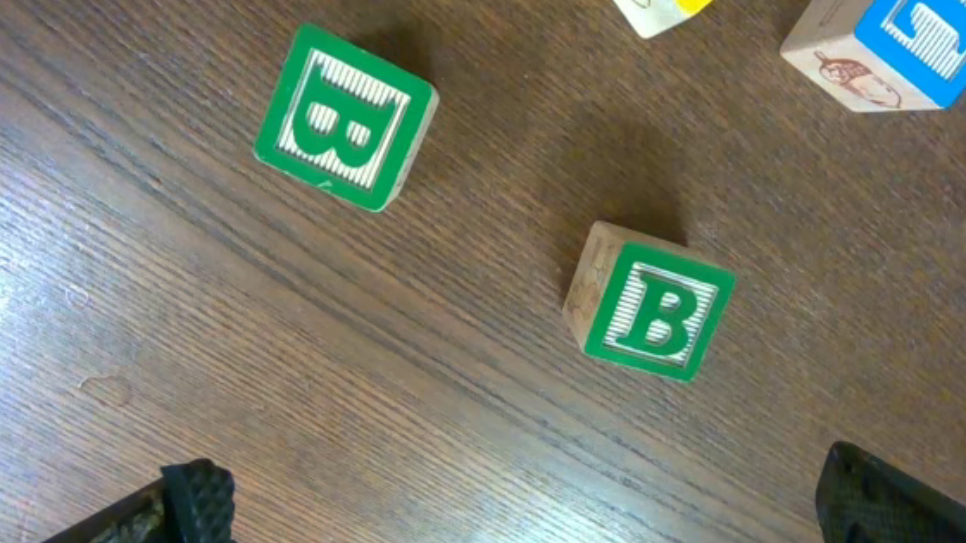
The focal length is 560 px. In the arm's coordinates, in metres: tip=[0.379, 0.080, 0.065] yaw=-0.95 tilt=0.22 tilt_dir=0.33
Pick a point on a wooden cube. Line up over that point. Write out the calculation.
Wooden cube: pixel (658, 4)
Spot straight below the gripper: (490, 343)
Offset right in the image: about 0.036 m
Offset up in the image: about 0.088 m
Image right, in the arm's axes = (cos(yaw), sin(yaw)) = (cos(-0.95), sin(-0.95)) = (0.582, -0.813)
Image up, in the arm's axes = (-sin(yaw), cos(yaw)) = (0.813, 0.582)
Move = offset right * image right + offset up * image up = 0.036 * (0.582, -0.813) + 0.088 * (0.813, 0.582) = (0.092, 0.022) m
New position = tip + move = (0.379, 0.080) + (0.092, 0.022) = (0.471, 0.102) m
Distance to move = sqrt(0.092^2 + 0.022^2) = 0.095 m
Lined up to begin with (within 0.02 m)? 0.095 >= 0.02, so no
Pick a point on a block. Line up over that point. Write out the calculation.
Block: pixel (352, 107)
Spot straight below the gripper: (490, 343)
Offset right in the image: about -0.031 m
Offset up in the image: about 0.064 m
Image right, in the arm's axes = (cos(yaw), sin(yaw)) = (cos(-0.95), sin(-0.95)) = (0.582, -0.813)
Image up, in the arm's axes = (-sin(yaw), cos(yaw)) = (0.813, 0.582)
Move = offset right * image right + offset up * image up = -0.031 * (0.582, -0.813) + 0.064 * (0.813, 0.582) = (0.034, 0.062) m
New position = tip + move = (0.379, 0.080) + (0.034, 0.062) = (0.413, 0.142) m
Distance to move = sqrt(0.034^2 + 0.062^2) = 0.071 m
Lined up to begin with (within 0.02 m)? 0.071 >= 0.02, so no
